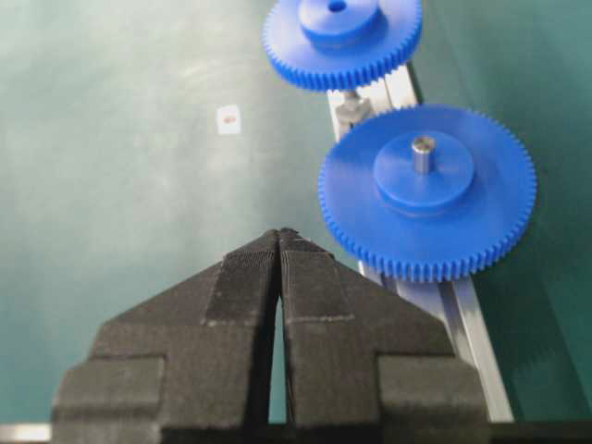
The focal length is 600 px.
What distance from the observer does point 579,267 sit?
0.35 metres

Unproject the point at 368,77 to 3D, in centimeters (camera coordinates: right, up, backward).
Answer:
(4.0, 8.0, -31.1)

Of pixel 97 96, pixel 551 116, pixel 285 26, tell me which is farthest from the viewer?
pixel 97 96

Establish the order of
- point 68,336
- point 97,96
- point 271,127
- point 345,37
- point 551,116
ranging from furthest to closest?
point 97,96 > point 271,127 > point 551,116 > point 68,336 > point 345,37

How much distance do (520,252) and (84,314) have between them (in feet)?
0.92

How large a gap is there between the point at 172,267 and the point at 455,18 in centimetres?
31.3

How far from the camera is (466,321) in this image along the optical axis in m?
0.33

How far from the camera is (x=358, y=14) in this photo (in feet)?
1.06

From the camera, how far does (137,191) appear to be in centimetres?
45.0

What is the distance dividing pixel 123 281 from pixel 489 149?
25.0 centimetres

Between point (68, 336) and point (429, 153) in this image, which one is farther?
point (68, 336)

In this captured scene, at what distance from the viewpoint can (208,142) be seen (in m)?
0.47

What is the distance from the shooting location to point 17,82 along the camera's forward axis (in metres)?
0.56

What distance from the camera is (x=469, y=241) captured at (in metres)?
0.32

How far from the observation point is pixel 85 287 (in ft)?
1.34

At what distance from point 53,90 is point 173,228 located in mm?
216

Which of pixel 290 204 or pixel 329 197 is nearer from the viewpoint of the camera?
pixel 329 197

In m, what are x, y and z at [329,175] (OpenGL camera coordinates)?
(0.023, 0.034, -0.364)

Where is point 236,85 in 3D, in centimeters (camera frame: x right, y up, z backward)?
(-4.7, 12.1, -50.1)

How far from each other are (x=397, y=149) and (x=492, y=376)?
137 mm

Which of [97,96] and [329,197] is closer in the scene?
[329,197]

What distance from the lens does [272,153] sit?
0.45m

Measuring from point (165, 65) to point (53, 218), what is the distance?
0.17 meters
